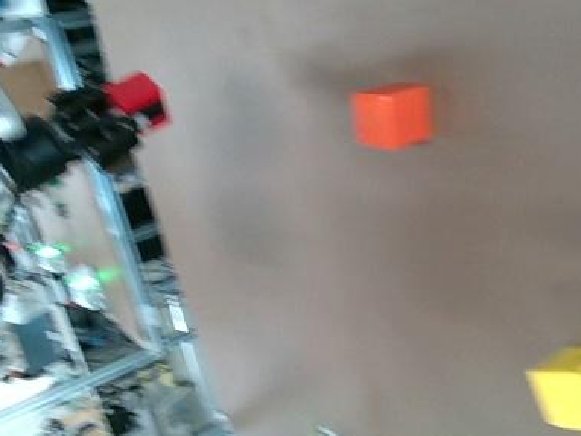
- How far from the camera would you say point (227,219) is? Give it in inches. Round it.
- Looks like 41 inches.
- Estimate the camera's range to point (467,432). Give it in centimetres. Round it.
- 64 centimetres from the camera.
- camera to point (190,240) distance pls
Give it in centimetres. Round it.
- I'd say 127 centimetres.
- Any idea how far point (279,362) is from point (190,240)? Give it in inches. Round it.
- Estimated: 14 inches.
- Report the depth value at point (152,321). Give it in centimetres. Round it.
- Somewhere near 202 centimetres.
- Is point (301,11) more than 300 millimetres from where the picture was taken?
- Yes.
